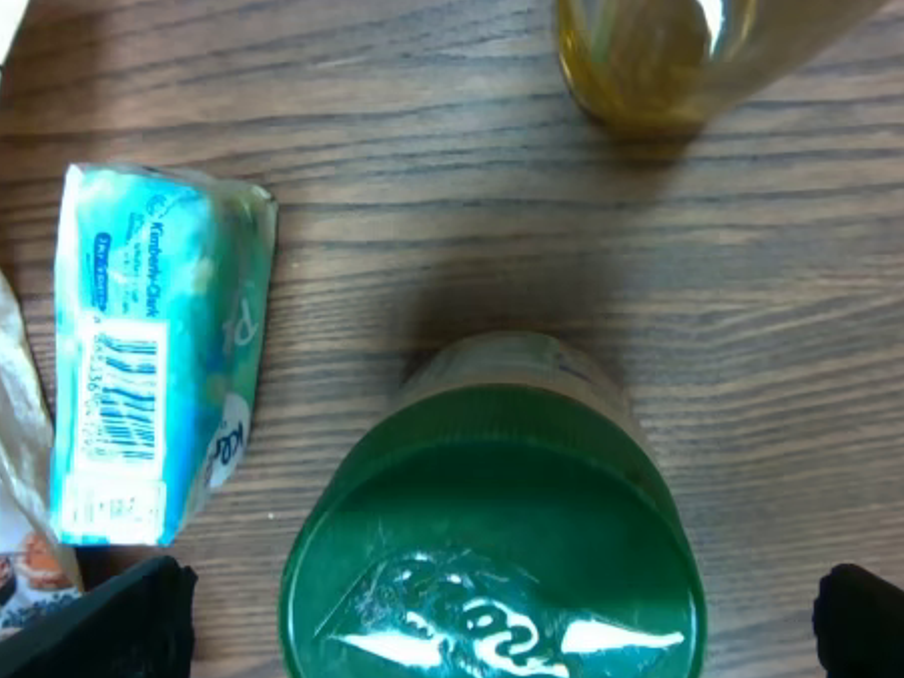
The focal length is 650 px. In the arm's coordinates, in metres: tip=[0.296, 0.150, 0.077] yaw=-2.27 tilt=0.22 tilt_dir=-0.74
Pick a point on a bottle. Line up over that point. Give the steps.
Bottle: at (662, 57)
Where the gripper would land: (520, 590)
Error right in the picture ≈ 0.023 m
Error up in the picture ≈ 0.080 m
Picture right, in the arm's axes = (cos(yaw), sin(yaw)) = (cos(-2.27), sin(-2.27)) = (-0.644, -0.765)
Picture up, in the arm's axes = (-sin(yaw), cos(yaw)) = (0.765, -0.644)
Move = error right × picture right + error up × picture up = 0.023 × (-0.644, -0.765) + 0.080 × (0.765, -0.644) = (0.046, -0.069) m
New position = tip + move = (0.296, 0.150) + (0.046, -0.069) = (0.342, 0.081) m
Distance to move = √(0.046² + (-0.069)²) = 0.083 m
Already lined up (within 0.02 m)? 0.083 ≥ 0.02, so no
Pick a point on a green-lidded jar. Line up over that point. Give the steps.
Green-lidded jar: at (494, 598)
Where the gripper would land: (520, 590)
Error right in the picture ≈ -0.004 m
Error up in the picture ≈ -0.002 m
Picture right, in the arm's axes = (cos(yaw), sin(yaw)) = (cos(-2.27), sin(-2.27)) = (-0.644, -0.765)
Picture up, in the arm's axes = (-sin(yaw), cos(yaw)) = (0.765, -0.644)
Move = error right × picture right + error up × picture up = -0.004 × (-0.644, -0.765) + (-0.002) × (0.765, -0.644) = (0.001, 0.004) m
New position = tip + move = (0.296, 0.150) + (0.001, 0.004) = (0.297, 0.154) m
Distance to move = √(0.001² + 0.004²) = 0.004 m
Already lined up (within 0.02 m)? 0.004 < 0.02, so yes
